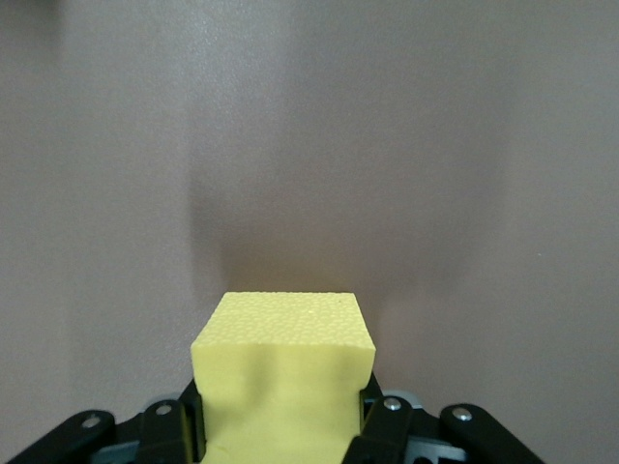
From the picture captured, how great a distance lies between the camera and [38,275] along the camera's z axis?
17.0 cm

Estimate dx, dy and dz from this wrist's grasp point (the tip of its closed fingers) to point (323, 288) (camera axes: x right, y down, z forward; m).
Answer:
(0.016, -0.034, 0.015)

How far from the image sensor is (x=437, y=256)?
0.179 metres

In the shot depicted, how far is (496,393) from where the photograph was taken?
193mm

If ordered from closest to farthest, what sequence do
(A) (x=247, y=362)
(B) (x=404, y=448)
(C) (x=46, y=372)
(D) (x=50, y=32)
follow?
(B) (x=404, y=448), (A) (x=247, y=362), (D) (x=50, y=32), (C) (x=46, y=372)

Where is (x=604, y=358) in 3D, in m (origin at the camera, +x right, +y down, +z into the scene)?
(0.152, 0.065, 0.193)

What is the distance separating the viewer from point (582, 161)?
0.576 feet

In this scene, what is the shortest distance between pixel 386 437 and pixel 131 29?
0.179 meters

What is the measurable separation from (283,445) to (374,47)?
0.160 metres

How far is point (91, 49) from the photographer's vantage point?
158 mm

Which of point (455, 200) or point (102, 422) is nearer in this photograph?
point (102, 422)

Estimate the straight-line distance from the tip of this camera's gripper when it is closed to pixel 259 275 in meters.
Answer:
0.044

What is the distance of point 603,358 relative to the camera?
19.3 cm

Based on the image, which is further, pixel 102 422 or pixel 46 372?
pixel 46 372

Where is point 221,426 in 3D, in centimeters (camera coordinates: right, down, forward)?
(-2.9, 6.1, 11.8)

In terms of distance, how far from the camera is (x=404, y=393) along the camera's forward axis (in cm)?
18.1

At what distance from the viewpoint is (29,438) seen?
0.597ft

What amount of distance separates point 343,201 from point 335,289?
4.2 cm

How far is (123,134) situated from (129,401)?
0.127 meters

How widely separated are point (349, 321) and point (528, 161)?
0.381 ft

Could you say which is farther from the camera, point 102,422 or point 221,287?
point 221,287

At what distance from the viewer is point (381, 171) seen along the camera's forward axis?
0.563ft

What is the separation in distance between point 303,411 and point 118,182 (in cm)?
12.5

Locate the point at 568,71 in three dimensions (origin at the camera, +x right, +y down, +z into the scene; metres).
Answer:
(0.117, -0.074, 0.169)

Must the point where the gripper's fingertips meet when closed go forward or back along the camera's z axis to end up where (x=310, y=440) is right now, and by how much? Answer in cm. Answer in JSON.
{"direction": "back", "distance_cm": 4.4}

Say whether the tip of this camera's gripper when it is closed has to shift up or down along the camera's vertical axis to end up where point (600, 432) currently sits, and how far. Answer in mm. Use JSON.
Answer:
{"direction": "down", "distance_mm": 47}

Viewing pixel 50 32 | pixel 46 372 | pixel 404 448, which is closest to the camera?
pixel 404 448
